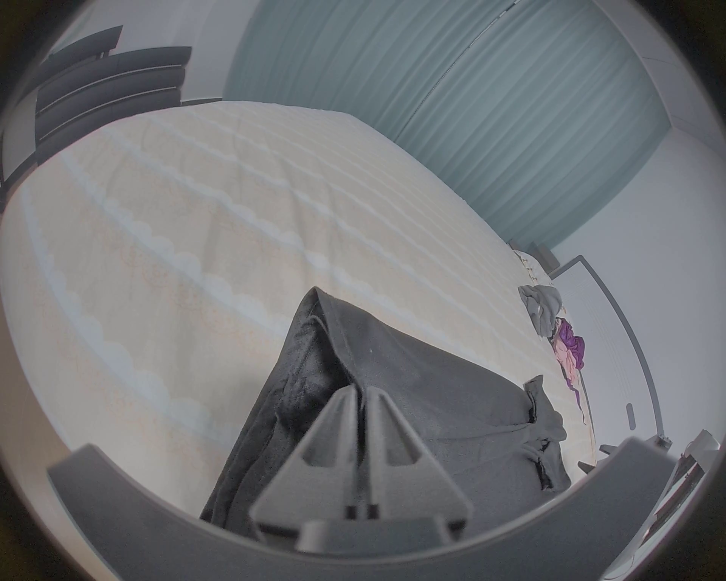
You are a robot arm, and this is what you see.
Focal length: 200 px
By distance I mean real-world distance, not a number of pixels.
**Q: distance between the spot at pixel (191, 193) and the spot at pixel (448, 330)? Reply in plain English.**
~32.3cm

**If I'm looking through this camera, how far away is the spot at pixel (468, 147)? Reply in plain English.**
It's 111.1cm away.

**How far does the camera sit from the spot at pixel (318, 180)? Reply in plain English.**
Approximately 26.4cm.

